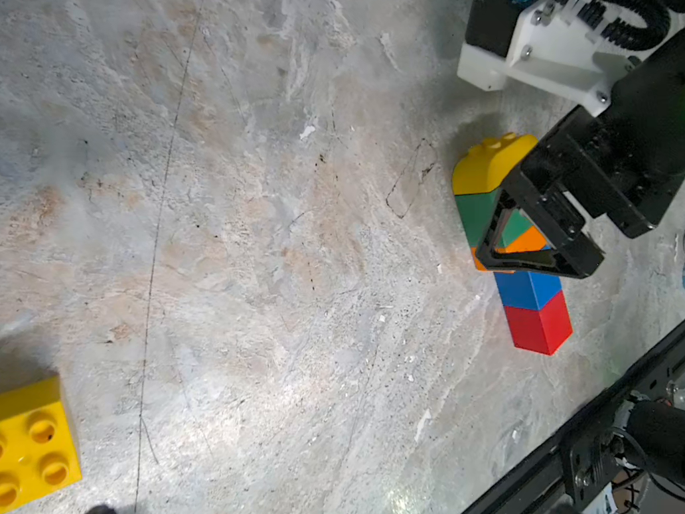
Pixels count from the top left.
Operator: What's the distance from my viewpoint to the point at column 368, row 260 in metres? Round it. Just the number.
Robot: 0.29
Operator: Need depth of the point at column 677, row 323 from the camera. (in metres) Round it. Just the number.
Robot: 0.54
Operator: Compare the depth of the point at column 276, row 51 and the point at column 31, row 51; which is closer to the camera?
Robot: point at column 31, row 51
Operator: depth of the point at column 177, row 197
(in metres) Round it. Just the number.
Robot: 0.22
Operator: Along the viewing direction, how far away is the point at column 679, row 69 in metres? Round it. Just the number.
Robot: 0.21
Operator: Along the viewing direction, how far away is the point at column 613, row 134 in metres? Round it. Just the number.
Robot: 0.24
